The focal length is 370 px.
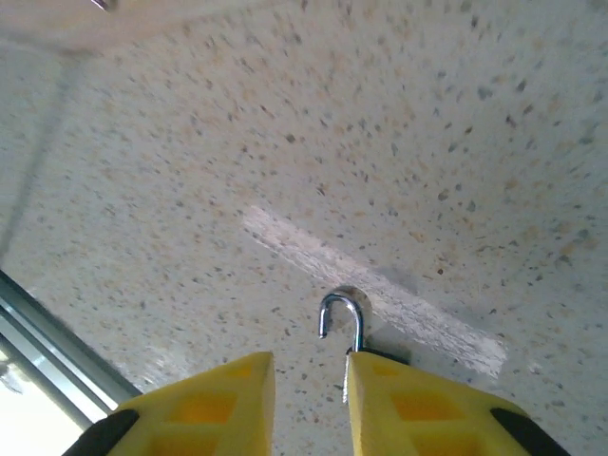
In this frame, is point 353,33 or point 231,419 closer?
point 231,419

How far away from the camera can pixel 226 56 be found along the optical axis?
15.4 cm

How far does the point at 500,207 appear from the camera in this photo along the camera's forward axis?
0.398 feet

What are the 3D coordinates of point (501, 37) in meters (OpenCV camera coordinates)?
(0.059, -0.058, 0.111)

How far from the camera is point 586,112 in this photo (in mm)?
106

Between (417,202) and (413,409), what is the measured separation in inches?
3.08

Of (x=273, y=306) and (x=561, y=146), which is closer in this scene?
(x=561, y=146)

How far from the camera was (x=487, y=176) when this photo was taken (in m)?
0.121

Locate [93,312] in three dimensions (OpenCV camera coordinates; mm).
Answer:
(-139, 53, 242)

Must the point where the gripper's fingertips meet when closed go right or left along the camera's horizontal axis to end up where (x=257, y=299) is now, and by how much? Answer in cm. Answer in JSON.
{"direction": "left", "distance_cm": 2.4}

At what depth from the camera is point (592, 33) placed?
0.101m

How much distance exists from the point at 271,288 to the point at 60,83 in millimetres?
168

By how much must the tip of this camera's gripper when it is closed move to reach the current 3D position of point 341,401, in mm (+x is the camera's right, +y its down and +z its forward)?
(15, 42, 75)

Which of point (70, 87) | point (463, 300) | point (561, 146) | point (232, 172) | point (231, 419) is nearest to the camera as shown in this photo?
point (231, 419)

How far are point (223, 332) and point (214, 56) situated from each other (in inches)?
5.16

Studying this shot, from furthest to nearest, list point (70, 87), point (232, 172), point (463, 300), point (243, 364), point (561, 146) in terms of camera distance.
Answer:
point (70, 87) > point (232, 172) > point (463, 300) > point (561, 146) > point (243, 364)

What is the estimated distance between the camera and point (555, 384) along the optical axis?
12.6 centimetres

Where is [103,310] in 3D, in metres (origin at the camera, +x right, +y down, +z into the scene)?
(-0.130, 0.050, 0.237)

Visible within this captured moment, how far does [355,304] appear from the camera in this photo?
151 mm

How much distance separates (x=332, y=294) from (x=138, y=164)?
12.2cm

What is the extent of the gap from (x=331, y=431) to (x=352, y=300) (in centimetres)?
7.1

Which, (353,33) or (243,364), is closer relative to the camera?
(243,364)

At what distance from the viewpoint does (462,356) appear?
0.453ft

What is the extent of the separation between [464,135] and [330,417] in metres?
0.136

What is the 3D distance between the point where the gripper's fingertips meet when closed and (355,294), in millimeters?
63

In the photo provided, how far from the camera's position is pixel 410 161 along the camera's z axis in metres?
0.131

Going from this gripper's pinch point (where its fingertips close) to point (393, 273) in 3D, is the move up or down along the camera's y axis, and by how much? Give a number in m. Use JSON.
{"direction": "up", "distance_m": 0.019}
